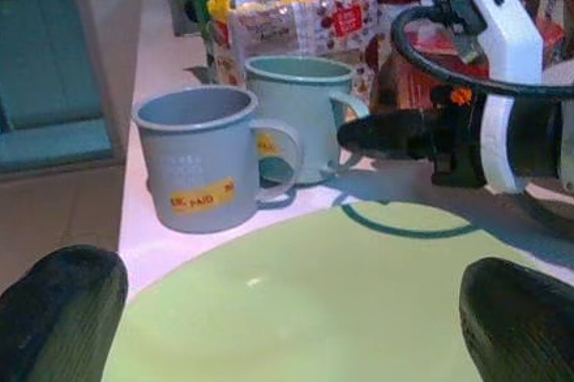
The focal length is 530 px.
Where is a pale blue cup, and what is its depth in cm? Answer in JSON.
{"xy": [197, 133], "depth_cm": 32.0}
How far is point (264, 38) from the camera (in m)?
0.460
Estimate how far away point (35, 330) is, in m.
0.068
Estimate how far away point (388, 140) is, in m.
0.320
